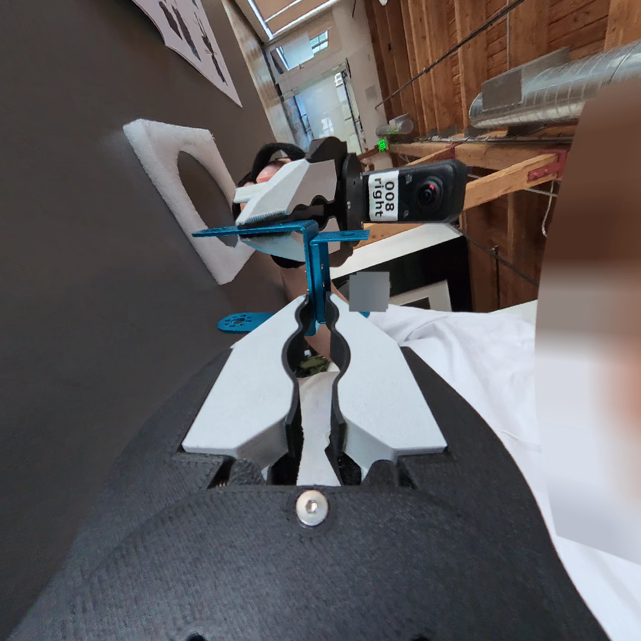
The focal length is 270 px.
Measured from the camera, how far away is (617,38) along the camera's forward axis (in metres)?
1.784

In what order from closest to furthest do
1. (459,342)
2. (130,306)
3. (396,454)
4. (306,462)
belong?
(396,454)
(130,306)
(306,462)
(459,342)

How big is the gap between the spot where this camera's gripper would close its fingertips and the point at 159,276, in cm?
10.1

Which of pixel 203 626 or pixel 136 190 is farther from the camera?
pixel 136 190

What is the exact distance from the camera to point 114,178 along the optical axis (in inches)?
6.07

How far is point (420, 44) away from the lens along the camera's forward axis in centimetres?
478.9

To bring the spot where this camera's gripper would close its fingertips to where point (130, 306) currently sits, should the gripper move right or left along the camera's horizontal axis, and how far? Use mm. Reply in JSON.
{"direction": "left", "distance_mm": 99}

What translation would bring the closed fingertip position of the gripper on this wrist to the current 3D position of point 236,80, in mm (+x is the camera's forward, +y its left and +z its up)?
(305, 143, 394)

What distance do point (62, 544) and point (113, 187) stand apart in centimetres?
16.5

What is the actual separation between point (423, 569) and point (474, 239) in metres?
5.897

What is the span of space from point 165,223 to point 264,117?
22.12 inches

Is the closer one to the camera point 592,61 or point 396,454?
point 396,454

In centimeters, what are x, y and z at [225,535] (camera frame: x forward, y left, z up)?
(4.7, 1.7, -3.7)

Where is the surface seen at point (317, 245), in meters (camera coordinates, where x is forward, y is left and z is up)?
(0.129, 0.001, 0.036)

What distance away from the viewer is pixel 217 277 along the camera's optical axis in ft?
0.730

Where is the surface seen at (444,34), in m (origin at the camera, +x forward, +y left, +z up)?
(4.327, -1.990, 4.606)

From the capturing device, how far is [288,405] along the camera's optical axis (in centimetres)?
7.5

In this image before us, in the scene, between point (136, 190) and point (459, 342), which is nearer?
point (136, 190)

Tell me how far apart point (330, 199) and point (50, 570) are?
216 mm

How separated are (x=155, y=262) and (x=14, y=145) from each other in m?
0.070

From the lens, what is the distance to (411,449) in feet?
0.209

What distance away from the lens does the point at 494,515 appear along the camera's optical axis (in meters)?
0.052

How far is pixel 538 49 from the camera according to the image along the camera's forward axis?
2681 mm

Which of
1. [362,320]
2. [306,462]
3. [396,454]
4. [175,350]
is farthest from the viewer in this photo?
[306,462]

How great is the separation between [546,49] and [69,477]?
14.552ft

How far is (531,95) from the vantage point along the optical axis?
210.0 cm

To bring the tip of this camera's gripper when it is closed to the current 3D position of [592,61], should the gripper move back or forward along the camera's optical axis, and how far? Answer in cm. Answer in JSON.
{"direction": "forward", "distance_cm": 149.7}
